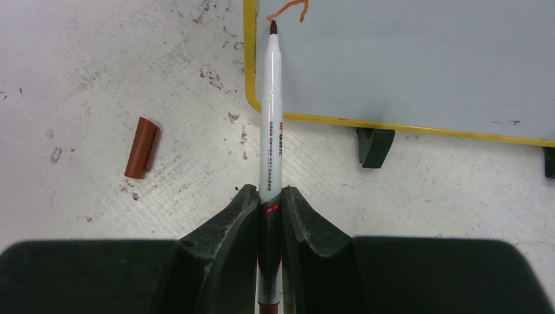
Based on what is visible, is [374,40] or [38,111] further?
[38,111]

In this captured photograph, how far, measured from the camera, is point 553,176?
0.668 ft

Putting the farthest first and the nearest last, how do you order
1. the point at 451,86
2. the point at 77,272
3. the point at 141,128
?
the point at 141,128
the point at 451,86
the point at 77,272

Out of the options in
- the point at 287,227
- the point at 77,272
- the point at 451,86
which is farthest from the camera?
the point at 451,86

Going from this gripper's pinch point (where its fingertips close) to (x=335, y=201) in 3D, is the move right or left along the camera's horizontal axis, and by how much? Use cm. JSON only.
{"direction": "right", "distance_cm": 4.5}

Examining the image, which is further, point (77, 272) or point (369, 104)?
point (369, 104)

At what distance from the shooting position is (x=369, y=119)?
0.18 m

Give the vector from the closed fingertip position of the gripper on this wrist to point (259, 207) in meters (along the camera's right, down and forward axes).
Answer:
(-0.004, 0.004, -0.022)

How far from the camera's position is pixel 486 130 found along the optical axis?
7.26 inches

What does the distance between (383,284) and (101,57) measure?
0.806 feet

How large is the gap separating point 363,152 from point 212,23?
5.86 inches

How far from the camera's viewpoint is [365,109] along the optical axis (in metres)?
0.18

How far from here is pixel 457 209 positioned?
0.20 meters

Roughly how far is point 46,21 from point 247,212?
0.23m

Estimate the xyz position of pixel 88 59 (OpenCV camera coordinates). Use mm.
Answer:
(-140, -73, 210)

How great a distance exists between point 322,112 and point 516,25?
0.329 ft

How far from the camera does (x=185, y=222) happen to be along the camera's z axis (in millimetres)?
197

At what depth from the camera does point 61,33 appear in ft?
0.69

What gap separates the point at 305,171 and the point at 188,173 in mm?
83

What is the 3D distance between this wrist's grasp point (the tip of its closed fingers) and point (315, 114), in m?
0.06

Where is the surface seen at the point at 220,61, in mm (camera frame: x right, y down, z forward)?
(-41, -72, 213)

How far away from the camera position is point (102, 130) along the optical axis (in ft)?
0.67

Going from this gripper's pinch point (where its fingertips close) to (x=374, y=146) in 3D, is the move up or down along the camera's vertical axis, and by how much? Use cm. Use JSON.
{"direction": "up", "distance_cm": 2.4}

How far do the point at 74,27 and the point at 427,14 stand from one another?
0.786 feet

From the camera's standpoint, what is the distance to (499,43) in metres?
0.13

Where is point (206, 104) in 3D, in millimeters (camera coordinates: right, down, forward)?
(-51, -38, 208)
